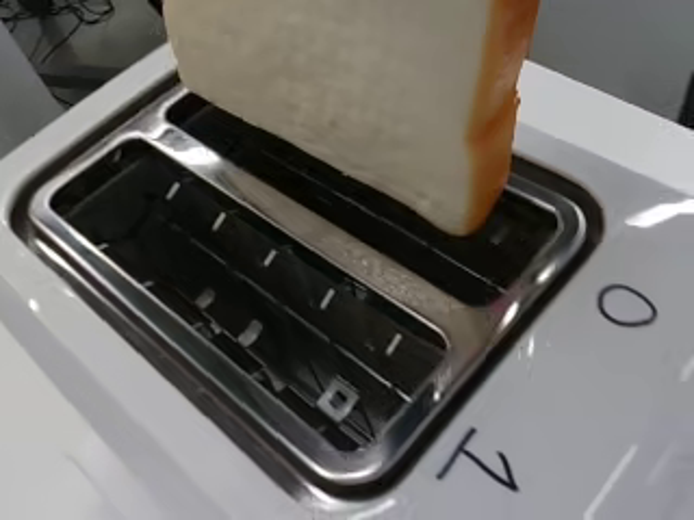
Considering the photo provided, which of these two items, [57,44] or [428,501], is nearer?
[428,501]

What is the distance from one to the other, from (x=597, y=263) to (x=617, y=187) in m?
0.03

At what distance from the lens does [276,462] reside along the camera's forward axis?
0.15 meters

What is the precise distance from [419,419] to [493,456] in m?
0.02

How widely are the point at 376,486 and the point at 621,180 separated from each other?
0.11 metres

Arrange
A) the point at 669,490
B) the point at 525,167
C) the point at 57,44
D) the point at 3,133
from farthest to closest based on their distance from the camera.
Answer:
the point at 57,44
the point at 3,133
the point at 525,167
the point at 669,490

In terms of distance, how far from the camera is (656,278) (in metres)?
0.16

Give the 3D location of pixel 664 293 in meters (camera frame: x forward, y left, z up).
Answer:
(0.160, -0.076, -0.008)

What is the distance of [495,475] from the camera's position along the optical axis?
141 millimetres

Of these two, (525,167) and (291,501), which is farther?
(525,167)

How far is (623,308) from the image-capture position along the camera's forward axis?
0.16m

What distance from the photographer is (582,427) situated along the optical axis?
0.475 ft

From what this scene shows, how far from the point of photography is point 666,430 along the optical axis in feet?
0.47

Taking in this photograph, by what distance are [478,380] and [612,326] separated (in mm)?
35

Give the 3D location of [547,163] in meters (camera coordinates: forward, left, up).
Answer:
(0.191, -0.057, 0.028)

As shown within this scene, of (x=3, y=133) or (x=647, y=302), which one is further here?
(x=3, y=133)

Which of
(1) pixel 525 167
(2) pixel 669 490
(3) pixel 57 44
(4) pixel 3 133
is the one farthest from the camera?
(3) pixel 57 44

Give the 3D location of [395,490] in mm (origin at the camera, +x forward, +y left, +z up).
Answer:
(143, -10, -50)

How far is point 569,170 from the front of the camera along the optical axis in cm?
18.9

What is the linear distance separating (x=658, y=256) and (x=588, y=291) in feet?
0.07

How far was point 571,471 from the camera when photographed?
0.14 metres

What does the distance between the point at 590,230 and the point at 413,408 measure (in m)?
0.07

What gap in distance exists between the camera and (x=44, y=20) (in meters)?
1.22
